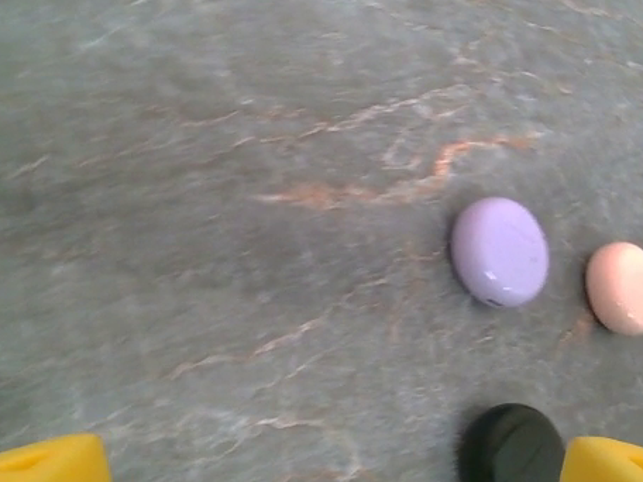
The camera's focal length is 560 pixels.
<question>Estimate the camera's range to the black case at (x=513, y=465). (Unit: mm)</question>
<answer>Somewhere near 209 mm.</answer>
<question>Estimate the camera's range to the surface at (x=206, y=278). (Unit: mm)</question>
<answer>Somewhere near 185 mm.</answer>
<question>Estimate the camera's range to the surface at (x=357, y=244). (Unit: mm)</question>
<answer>Somewhere near 221 mm.</answer>
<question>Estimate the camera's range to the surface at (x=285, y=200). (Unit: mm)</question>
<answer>Somewhere near 209 mm.</answer>
